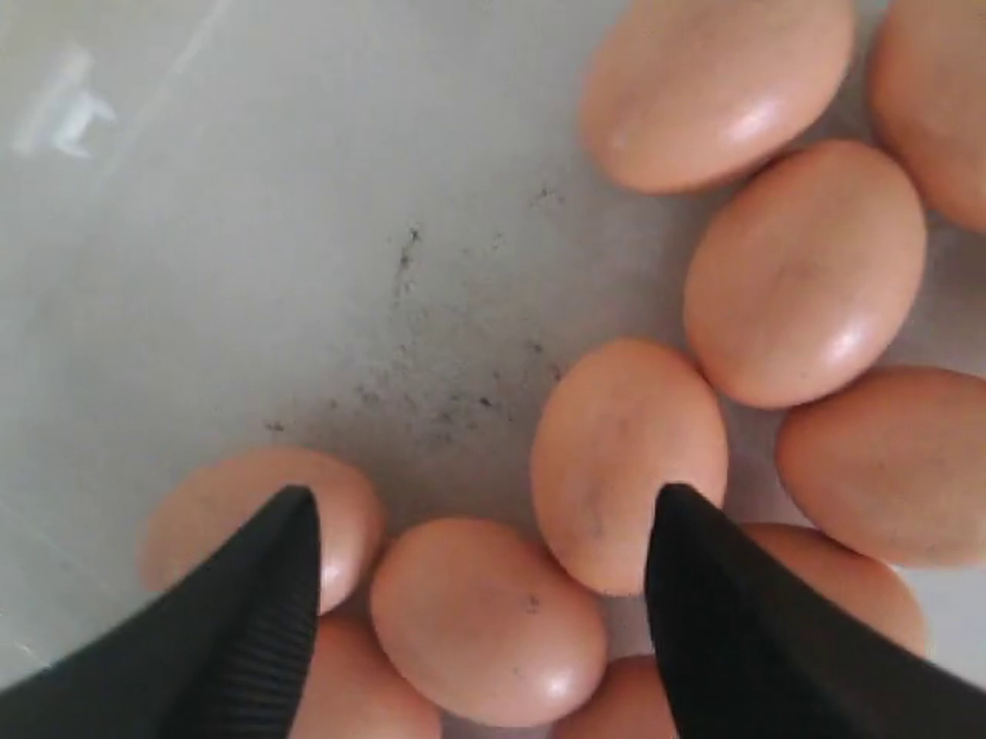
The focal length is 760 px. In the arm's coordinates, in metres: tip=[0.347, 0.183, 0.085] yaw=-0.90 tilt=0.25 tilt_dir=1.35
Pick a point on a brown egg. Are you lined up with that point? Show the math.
Brown egg: pixel (806, 270)
Going straight down, the gripper lands at: (534, 404)
Offset right in the image: about 0.056 m
Offset up in the image: about 0.041 m
Image right, in the arm's axes = (cos(yaw), sin(yaw)) = (cos(-0.90), sin(-0.90)) = (0.622, -0.783)
Image up, in the arm's axes = (-sin(yaw), cos(yaw)) = (0.783, 0.622)
Move = offset right * image right + offset up * image up = 0.056 * (0.622, -0.783) + 0.041 * (0.783, 0.622) = (0.067, -0.018) m
Target = tip + move = (0.347, 0.183) + (0.067, -0.018) = (0.414, 0.165) m
Length of the move = sqrt(0.067^2 + (-0.018)^2) = 0.069 m
Lined up (within 0.02 m)? 0.069 >= 0.02, so no
